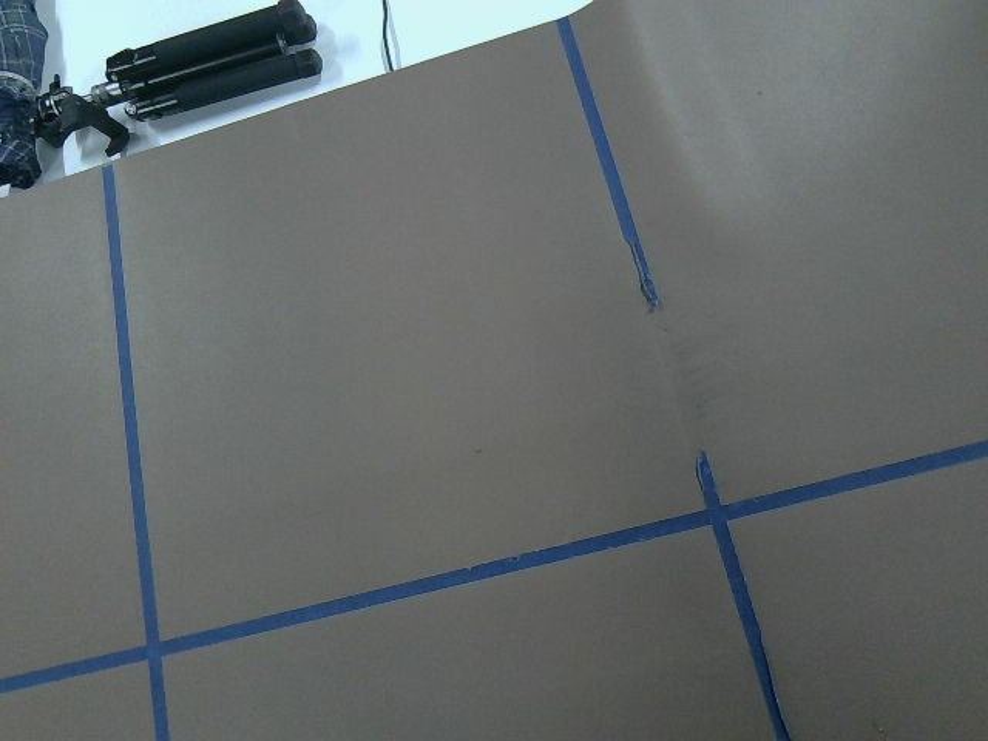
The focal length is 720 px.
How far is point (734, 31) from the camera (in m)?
0.54
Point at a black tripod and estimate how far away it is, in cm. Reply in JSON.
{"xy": [241, 54], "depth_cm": 70.1}
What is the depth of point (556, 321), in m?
0.51
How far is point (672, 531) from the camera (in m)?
0.47
